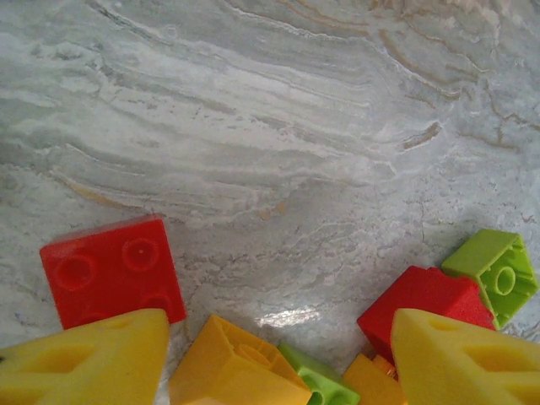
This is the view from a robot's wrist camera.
- Report the depth value at the small red plastic brick at [105, 272]. I need it in inches.
- Estimated at 3.6 inches.
- What direction, left or right, puts the gripper in line with the small red plastic brick at [105, 272]?
- For the small red plastic brick at [105, 272], it's left.
